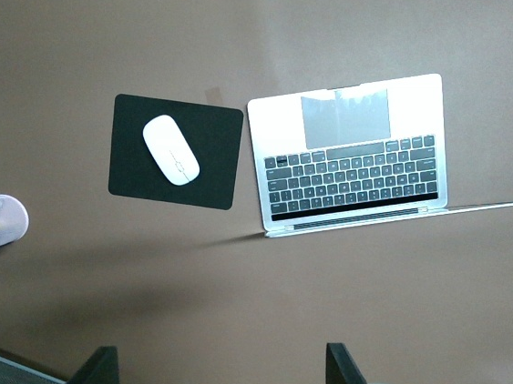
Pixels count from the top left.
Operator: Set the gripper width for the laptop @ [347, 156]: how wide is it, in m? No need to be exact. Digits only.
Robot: 0.30
